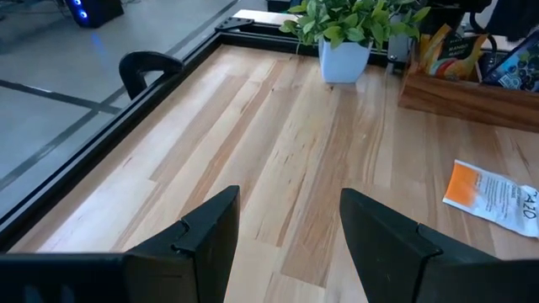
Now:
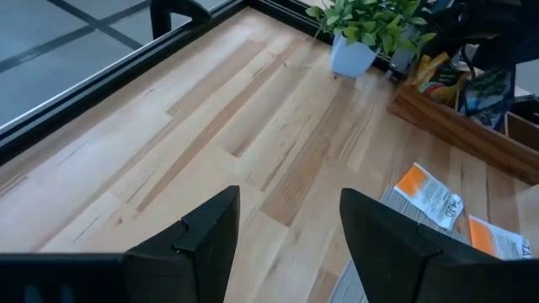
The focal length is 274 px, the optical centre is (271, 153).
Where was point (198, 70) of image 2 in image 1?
[179, 122]
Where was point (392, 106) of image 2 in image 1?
[402, 100]
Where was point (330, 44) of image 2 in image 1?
[316, 55]
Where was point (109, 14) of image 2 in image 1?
[108, 94]
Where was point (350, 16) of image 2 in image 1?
[327, 17]
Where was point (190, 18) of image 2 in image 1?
[162, 72]
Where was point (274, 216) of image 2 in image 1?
[302, 277]
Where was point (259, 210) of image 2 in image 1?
[281, 274]
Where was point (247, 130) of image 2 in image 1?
[245, 174]
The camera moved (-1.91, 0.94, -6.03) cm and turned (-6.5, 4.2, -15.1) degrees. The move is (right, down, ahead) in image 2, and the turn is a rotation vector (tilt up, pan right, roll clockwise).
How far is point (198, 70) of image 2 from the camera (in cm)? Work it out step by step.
Same point in image 1: (179, 122)
Lens distortion: small
Without the rotation = (179, 122) rotated by (6.5, -4.2, 15.1) degrees = (170, 62)
Shift in x = 170 - 198 = -28 px
Pixels from centre = 170 - 271 = -101 px
Depth = (focal length * move right - pixels from centre * move ahead) / shift = (274 * (-1.91) - (-101) * (-6.03)) / (-28) = (-523.34 - 609.03) / (-28) = -1132.37 / (-28) = 40.4 cm
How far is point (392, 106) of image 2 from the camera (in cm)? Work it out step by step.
Same point in image 1: (402, 100)
Lens distortion: small
Without the rotation = (402, 100) rotated by (6.5, -4.2, 15.1) degrees = (394, 103)
Shift in y = 103 - 106 = -3 px, too small to triangulate
Depth ≈ 43.4 cm
